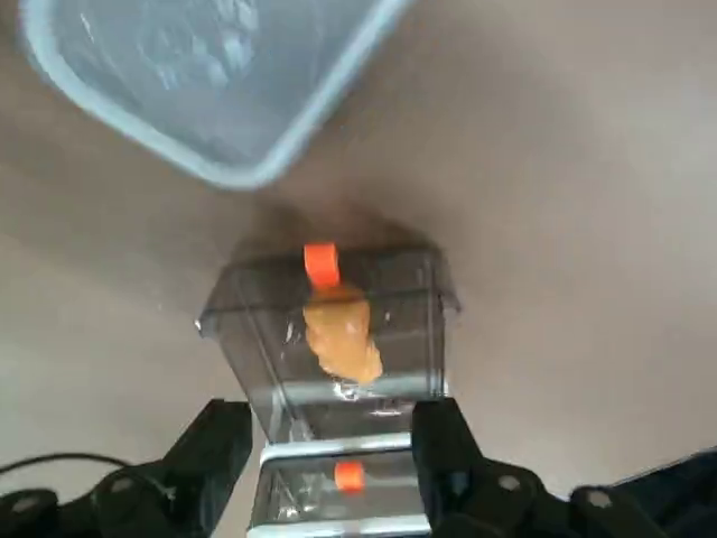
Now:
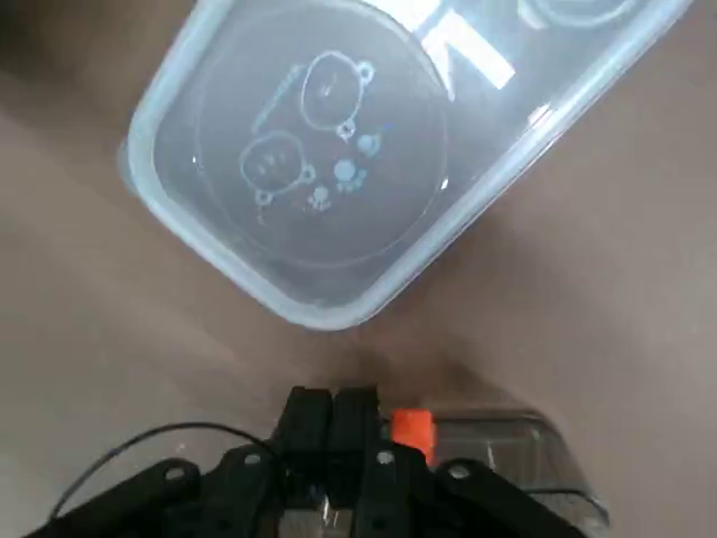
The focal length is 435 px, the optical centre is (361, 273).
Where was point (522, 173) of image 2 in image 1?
[386, 36]
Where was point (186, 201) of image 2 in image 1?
[99, 85]
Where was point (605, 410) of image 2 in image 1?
[477, 233]
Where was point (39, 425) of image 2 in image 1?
[32, 290]
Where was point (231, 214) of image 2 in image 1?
[142, 94]
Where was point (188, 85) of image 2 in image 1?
out of view
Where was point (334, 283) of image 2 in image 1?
[245, 148]
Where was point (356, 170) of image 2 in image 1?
[243, 45]
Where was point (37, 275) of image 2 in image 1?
out of view
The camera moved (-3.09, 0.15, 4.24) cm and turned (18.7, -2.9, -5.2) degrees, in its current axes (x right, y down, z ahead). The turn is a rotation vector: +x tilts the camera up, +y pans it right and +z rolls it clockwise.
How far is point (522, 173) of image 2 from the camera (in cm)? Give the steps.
Same point in image 1: (386, 36)
Lens distortion: small
Without the rotation = (386, 36) rotated by (-18.7, 2.9, 5.2) degrees = (418, 200)
Shift in x = 418 - 522 = -104 px
Pixels from centre = 418 - 361 = 57 px
Depth = (focal length × move right - pixels from centre × move ahead) / shift = (435 × (-3.09) - 57 × 4.24) / (-104) = (-1344.15 - 241.68) / (-104) = -1585.83 / (-104) = 15.2 cm
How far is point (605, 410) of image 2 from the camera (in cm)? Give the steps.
Same point in image 1: (477, 233)
Lens distortion: small
Without the rotation = (477, 233) rotated by (-18.7, 2.9, 5.2) degrees = (501, 390)
Shift in x = 501 - 605 = -104 px
Pixels from centre = 501 - 361 = 140 px
Depth = (focal length × move right - pixels from centre × move ahead) / shift = (435 × (-3.09) - 140 × 4.24) / (-104) = (-1344.15 - 593.6) / (-104) = -1937.75 / (-104) = 18.6 cm
